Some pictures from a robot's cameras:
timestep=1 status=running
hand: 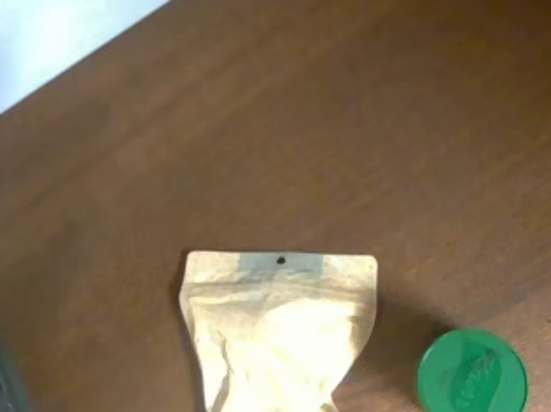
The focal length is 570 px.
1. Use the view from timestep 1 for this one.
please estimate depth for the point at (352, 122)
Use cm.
49.9 cm
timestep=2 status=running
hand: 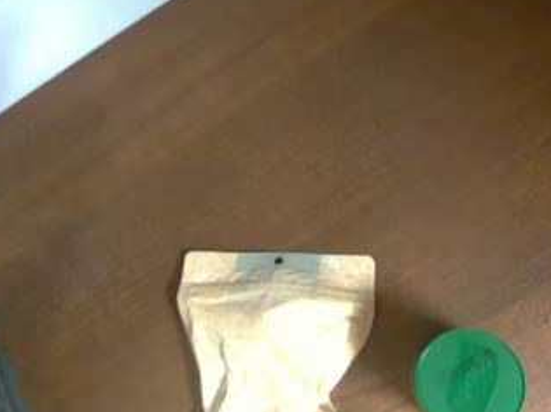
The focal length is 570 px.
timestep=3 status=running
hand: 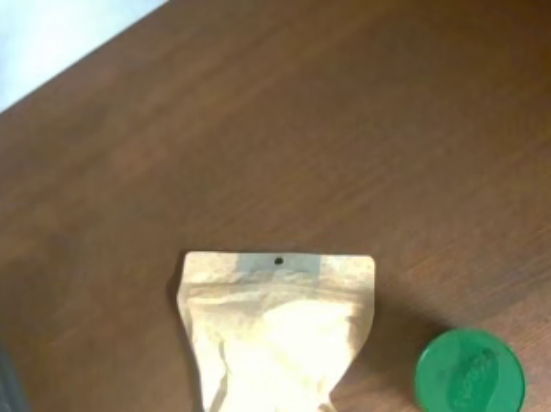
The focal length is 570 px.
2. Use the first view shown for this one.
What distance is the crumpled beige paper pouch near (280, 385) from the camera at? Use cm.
40.8 cm
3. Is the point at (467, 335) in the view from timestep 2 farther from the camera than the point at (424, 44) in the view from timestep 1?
no
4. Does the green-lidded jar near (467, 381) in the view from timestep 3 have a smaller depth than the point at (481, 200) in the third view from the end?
yes
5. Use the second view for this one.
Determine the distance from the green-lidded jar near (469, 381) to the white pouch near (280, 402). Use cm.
13.4 cm
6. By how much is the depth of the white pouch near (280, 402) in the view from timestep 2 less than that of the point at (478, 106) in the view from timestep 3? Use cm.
7.6 cm
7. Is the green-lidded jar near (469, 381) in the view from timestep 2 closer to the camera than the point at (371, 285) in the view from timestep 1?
yes
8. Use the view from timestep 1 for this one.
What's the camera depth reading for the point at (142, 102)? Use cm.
54.8 cm
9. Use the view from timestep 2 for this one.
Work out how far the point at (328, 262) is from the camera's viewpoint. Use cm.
46.4 cm
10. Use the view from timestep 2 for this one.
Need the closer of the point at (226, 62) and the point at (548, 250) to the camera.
the point at (548, 250)
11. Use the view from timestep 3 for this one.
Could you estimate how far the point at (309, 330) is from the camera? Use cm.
42.5 cm
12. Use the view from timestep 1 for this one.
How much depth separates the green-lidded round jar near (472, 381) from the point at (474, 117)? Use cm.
13.4 cm
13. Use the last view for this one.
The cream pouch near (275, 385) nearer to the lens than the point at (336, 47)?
yes
